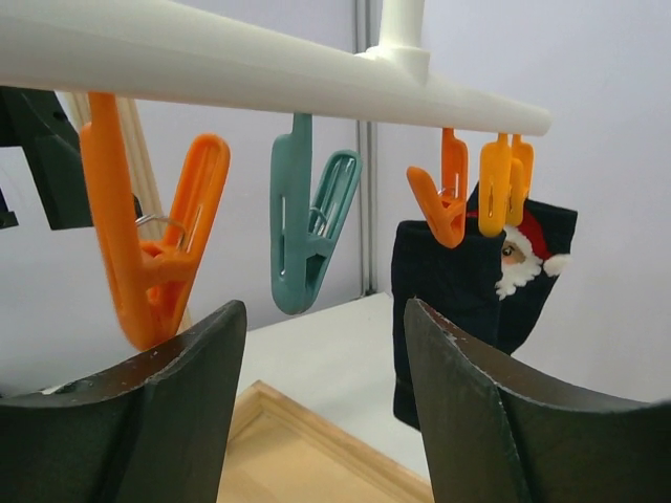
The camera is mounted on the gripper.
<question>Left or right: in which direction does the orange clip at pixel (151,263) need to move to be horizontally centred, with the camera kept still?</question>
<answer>Right.</answer>
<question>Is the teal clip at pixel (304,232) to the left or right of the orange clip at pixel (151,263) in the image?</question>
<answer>Right.</answer>
